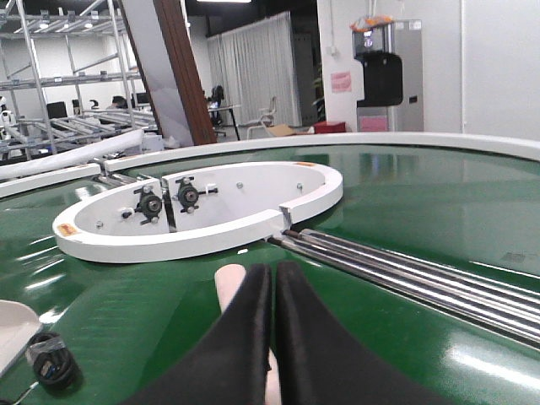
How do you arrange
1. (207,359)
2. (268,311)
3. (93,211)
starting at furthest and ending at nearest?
1. (93,211)
2. (268,311)
3. (207,359)

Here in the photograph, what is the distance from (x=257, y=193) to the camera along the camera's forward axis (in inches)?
47.73

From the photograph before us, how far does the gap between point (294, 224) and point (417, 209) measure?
232mm

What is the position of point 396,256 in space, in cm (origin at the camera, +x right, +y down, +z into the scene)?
(18.5, 9.7, 61.0)

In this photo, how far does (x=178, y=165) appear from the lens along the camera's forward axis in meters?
1.585

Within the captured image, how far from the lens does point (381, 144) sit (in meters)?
1.512

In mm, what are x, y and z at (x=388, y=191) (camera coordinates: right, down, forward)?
(264, 6, 928)

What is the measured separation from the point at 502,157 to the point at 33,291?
3.600ft

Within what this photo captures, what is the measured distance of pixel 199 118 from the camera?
84.29 inches

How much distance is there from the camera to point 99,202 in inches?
39.52

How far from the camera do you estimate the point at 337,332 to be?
0.084 m

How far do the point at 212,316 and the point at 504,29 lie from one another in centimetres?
336.3

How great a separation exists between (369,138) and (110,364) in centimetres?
131.1

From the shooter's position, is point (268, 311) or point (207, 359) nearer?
point (207, 359)

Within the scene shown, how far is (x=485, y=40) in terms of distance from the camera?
3.162m

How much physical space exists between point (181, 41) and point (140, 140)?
0.526 metres

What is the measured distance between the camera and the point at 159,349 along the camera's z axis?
45.7 centimetres

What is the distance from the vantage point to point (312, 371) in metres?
0.071

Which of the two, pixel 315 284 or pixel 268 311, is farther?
pixel 315 284

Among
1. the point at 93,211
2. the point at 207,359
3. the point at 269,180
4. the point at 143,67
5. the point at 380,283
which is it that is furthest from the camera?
the point at 143,67

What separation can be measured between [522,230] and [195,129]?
1.726 meters

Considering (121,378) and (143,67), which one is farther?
(143,67)

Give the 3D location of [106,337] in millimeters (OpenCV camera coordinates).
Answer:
(-190, 173, 490)
